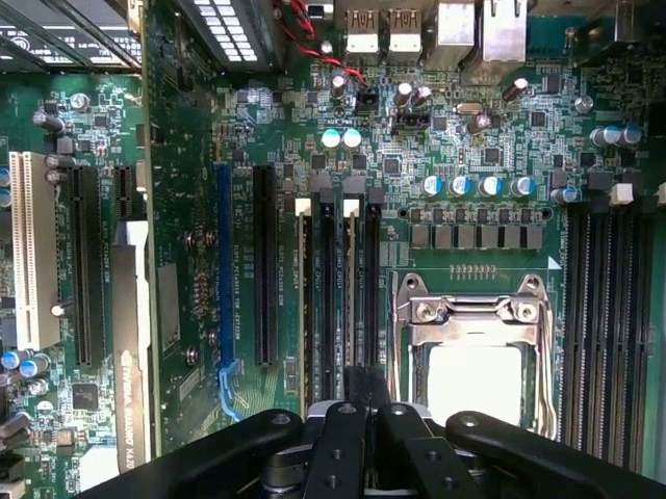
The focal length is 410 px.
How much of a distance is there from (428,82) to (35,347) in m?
0.209

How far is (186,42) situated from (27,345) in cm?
14.4

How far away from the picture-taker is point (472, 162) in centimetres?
18.7

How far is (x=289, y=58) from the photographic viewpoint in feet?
0.597

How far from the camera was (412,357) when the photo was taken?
7.40 inches

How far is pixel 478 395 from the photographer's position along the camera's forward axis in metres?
0.187

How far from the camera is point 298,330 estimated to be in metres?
0.192

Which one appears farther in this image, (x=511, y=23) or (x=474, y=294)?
(x=474, y=294)

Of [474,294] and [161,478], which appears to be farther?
[474,294]

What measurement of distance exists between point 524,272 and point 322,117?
11.8 centimetres

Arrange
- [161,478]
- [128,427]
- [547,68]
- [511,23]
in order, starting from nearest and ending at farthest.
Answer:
[161,478] < [128,427] < [511,23] < [547,68]

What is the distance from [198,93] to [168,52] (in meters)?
0.027

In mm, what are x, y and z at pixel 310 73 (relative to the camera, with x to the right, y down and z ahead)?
(-10, -82, 184)

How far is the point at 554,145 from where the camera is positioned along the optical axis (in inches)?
7.36

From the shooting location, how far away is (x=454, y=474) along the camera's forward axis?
0.076 m

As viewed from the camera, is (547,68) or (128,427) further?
(547,68)

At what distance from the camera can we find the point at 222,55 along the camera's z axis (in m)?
0.164

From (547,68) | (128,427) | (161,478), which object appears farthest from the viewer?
(547,68)

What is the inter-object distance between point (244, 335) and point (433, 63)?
14.8cm

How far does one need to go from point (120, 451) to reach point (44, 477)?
11.4cm

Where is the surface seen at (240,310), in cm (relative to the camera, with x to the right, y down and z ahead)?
(-4.2, 2.6, 19.1)

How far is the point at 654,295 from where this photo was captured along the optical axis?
191mm

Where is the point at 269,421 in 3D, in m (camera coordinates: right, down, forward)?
(-0.015, 0.041, 0.100)
